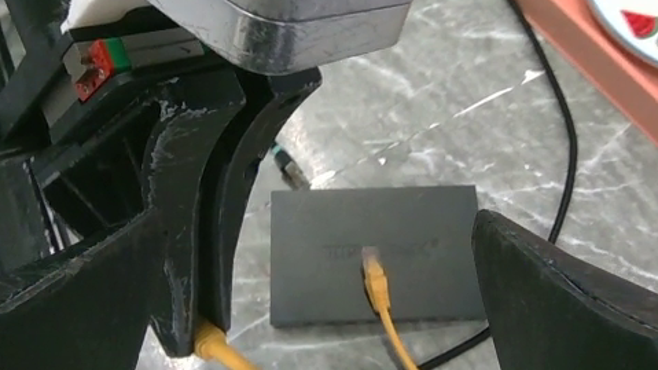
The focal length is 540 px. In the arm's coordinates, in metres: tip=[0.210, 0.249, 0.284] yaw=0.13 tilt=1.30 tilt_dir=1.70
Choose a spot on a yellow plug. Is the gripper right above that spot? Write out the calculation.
Yellow plug: pixel (375, 275)
Where the gripper would land: (335, 334)
Offset right in the image: about 0.029 m
Offset up in the image: about 0.039 m
Image right, in the arm's axes = (cos(yaw), sin(yaw)) = (cos(0.13), sin(0.13)) = (0.992, 0.130)
Image up, in the arm's axes = (-sin(yaw), cos(yaw)) = (-0.130, 0.992)
Move = offset right * image right + offset up * image up = 0.029 * (0.992, 0.130) + 0.039 * (-0.130, 0.992) = (0.024, 0.042) m
Goal = tip + move = (0.210, 0.249) + (0.024, 0.042) = (0.234, 0.291) m
Length of the move = sqrt(0.024^2 + 0.042^2) = 0.048 m
Lined up (within 0.02 m)? 0.048 >= 0.02, so no
